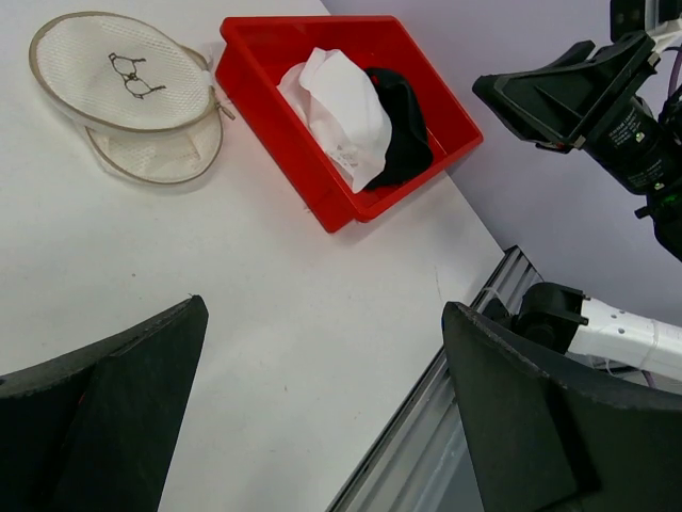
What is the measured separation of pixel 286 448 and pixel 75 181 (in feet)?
1.034

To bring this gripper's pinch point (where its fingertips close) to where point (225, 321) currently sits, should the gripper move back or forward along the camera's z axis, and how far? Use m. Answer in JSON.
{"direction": "forward", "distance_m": 0.260}

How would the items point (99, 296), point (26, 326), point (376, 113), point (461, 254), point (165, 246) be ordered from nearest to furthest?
point (26, 326)
point (99, 296)
point (165, 246)
point (376, 113)
point (461, 254)

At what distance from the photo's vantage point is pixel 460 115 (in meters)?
0.778

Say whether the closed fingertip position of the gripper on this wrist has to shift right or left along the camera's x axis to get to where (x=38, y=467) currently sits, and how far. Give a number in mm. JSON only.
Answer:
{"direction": "left", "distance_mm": 44}

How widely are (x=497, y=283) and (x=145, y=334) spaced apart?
2.332 feet

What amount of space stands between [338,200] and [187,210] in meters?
0.171

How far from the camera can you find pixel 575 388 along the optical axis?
7.2 centimetres

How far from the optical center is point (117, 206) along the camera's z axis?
39.3 cm

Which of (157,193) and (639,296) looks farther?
(639,296)

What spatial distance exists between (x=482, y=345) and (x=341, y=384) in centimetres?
36.9

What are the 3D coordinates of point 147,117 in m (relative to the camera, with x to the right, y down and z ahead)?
(-0.191, -0.140, 0.411)

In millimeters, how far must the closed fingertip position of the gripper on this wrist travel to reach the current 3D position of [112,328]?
273

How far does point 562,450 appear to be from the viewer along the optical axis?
0.230 feet

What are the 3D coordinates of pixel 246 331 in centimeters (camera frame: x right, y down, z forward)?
(-9.3, 7.2, 41.8)

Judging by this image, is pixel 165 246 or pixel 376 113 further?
pixel 376 113

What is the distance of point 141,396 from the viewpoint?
10.3cm

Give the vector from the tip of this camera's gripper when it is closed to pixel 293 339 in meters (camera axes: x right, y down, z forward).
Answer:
(-0.043, 0.069, 0.296)

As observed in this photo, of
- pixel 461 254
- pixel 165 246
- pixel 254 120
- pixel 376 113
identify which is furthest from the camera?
pixel 461 254

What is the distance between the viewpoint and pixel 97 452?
0.279ft

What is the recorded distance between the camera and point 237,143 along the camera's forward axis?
516 mm

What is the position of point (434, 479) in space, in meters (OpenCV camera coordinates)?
(0.109, 0.254, 0.477)

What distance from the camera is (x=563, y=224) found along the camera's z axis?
779 millimetres

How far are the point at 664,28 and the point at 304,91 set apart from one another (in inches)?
15.69

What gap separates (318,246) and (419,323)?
0.179 m

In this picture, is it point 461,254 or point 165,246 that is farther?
point 461,254

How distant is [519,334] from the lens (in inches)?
21.59
